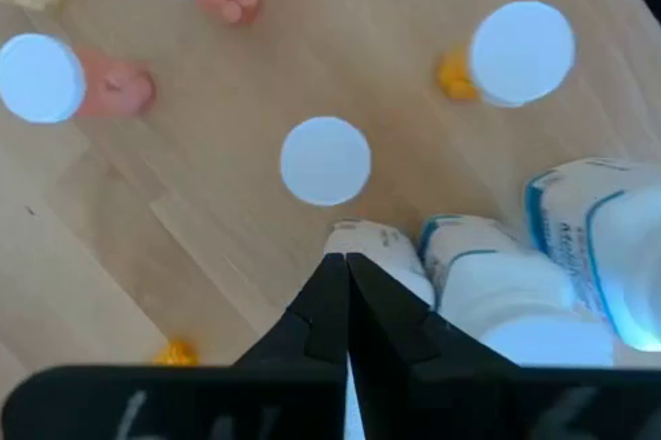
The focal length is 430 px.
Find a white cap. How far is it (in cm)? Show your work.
Location: (39, 78)
Edge pixels: (39, 35), (39, 122)
Size in the image = 122 − 35 = 87 px
Actual size ≈ 2.6 cm
Depth = focal length × actual size / size in the image = 430 × 2.6 / 87 = 12.9 cm
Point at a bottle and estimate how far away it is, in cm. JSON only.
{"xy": [628, 220], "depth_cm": 11.9}
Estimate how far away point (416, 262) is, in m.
0.149
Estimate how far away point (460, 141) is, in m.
0.174
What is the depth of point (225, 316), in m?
0.253
